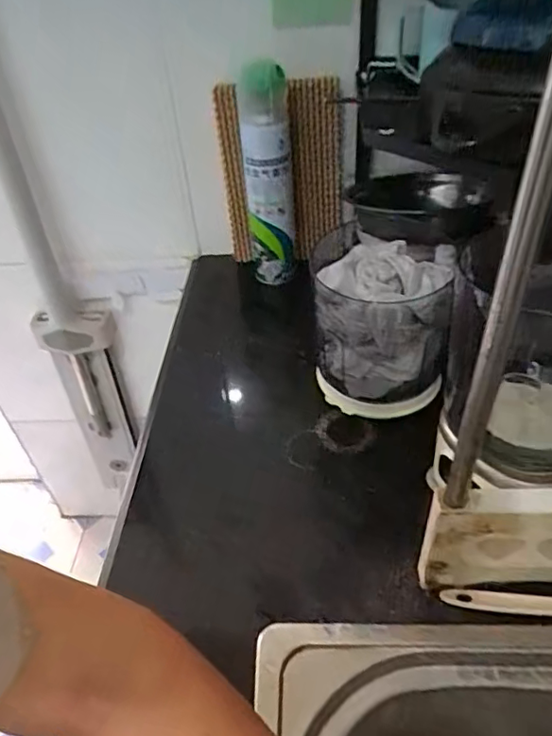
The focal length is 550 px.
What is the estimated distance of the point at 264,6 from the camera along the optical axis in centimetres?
65.0

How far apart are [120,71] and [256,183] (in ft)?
0.89

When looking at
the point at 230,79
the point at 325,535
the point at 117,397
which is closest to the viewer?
the point at 230,79

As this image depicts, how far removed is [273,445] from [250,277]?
347 millimetres

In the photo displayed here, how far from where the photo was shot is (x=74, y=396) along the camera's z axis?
3.546 feet

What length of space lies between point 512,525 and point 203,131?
2.027ft

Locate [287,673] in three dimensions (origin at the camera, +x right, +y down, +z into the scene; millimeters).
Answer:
(9, 242, 432)

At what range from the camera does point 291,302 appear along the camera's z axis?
2.847ft

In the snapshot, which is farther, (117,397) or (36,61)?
(117,397)

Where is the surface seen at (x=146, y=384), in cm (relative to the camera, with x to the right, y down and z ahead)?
(-24.7, 3.1, 104.6)

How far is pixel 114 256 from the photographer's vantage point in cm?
91.4

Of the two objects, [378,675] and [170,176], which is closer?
[378,675]

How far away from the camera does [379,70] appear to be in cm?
63.5

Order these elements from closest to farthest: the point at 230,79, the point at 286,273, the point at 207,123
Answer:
1. the point at 230,79
2. the point at 207,123
3. the point at 286,273

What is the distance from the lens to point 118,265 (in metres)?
0.92

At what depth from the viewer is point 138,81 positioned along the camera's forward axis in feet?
2.50

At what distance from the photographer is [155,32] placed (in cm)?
70.7

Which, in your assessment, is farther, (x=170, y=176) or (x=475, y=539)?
(x=170, y=176)

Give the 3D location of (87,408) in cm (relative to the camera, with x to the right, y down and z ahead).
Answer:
(-37.0, 8.0, 107.1)

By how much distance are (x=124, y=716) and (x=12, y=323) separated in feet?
2.77

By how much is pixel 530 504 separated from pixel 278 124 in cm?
51.1

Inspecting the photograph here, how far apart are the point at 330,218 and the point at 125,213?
0.34m

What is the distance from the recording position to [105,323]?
957 mm
